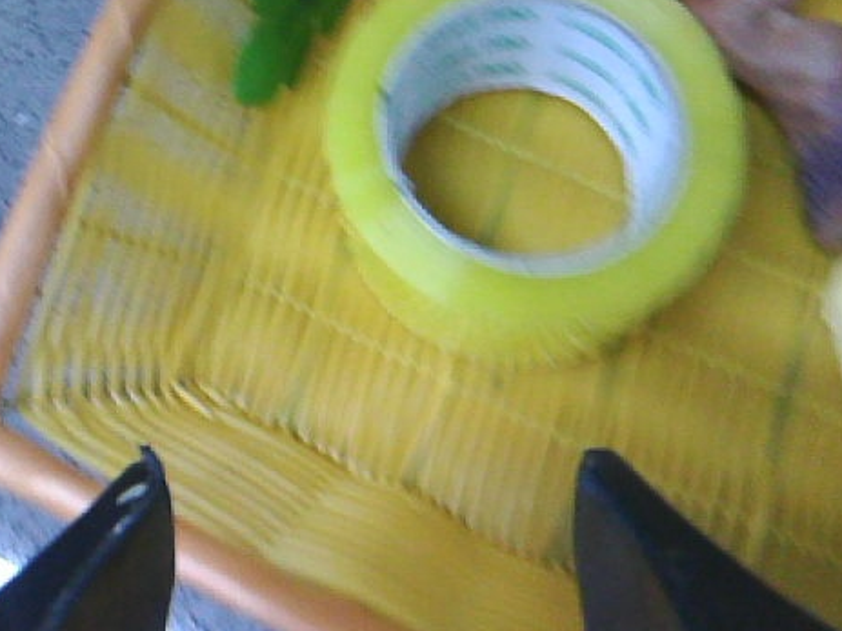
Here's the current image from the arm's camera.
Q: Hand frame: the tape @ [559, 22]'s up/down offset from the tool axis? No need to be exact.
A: Looks like 0.05 meters up.
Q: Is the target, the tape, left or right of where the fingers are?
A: Right, that's it.
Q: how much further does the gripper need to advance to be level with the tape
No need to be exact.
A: 0.17 meters more.
